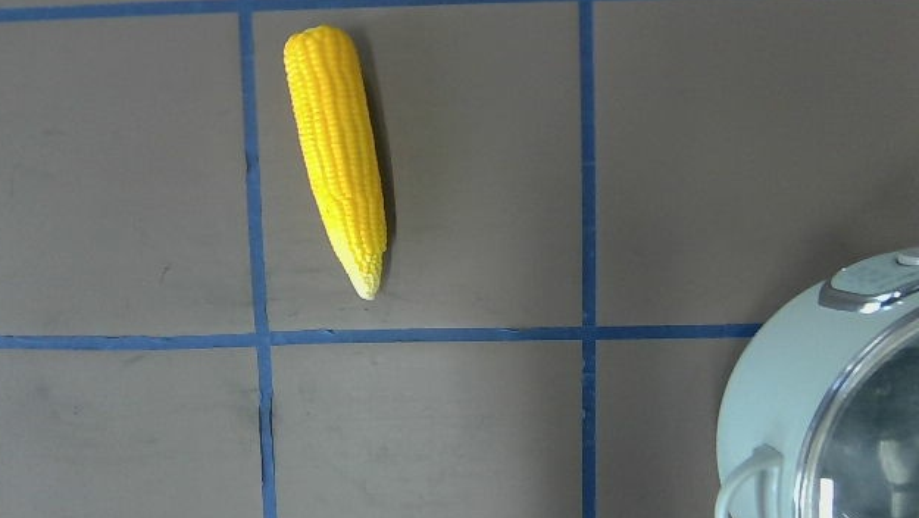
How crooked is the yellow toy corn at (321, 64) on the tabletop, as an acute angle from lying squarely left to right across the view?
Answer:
80°
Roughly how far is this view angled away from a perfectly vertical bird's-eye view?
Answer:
3°
